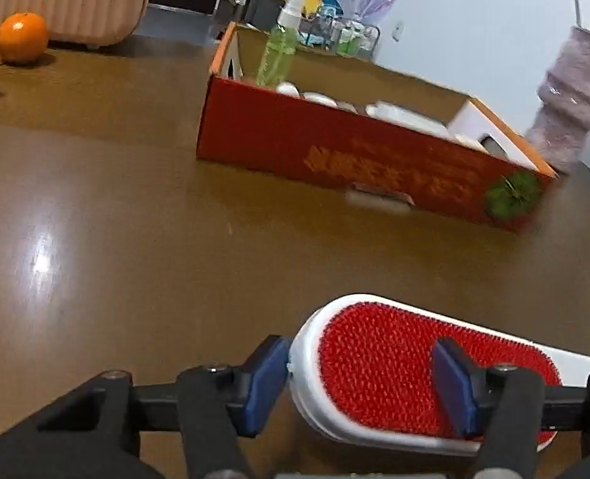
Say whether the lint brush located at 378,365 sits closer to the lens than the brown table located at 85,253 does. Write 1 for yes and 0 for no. 1
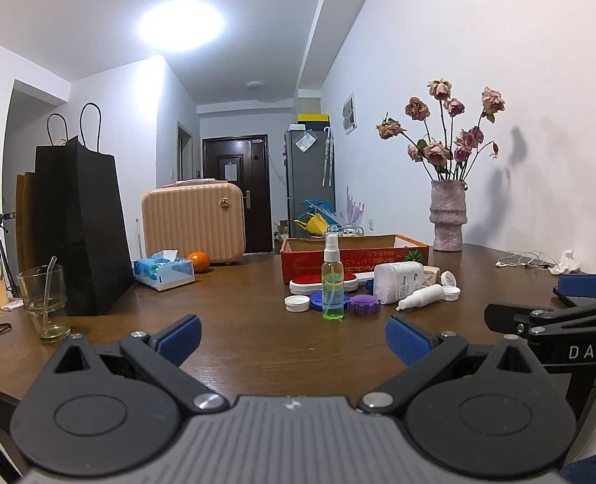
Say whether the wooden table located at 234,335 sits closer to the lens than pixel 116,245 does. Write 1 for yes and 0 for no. 1
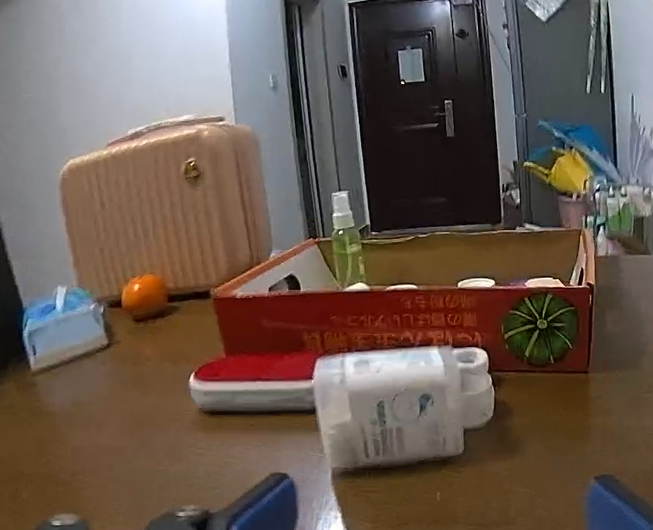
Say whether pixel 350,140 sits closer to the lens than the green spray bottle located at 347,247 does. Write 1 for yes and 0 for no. 0
